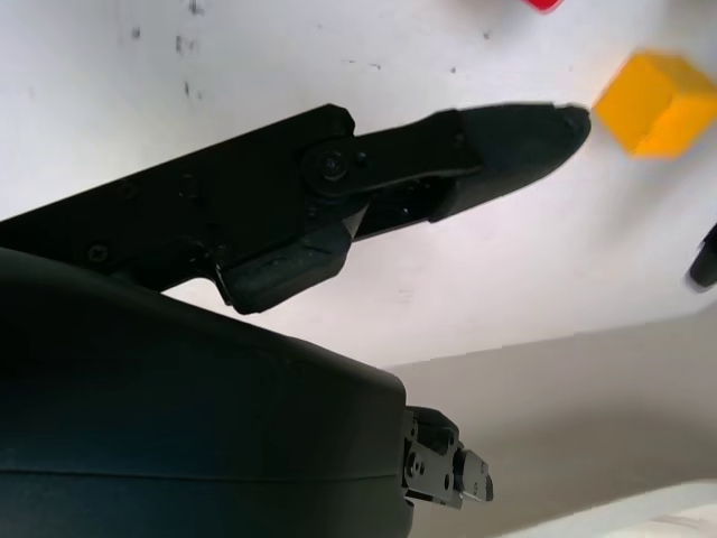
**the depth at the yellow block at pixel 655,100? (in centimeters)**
approximately 26.6 cm

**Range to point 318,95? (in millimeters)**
approximately 257 mm

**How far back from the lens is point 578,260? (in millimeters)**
approximately 529 mm

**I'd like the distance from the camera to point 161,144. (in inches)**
approximately 10.3 in

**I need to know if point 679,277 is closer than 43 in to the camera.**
yes

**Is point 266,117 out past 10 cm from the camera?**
yes

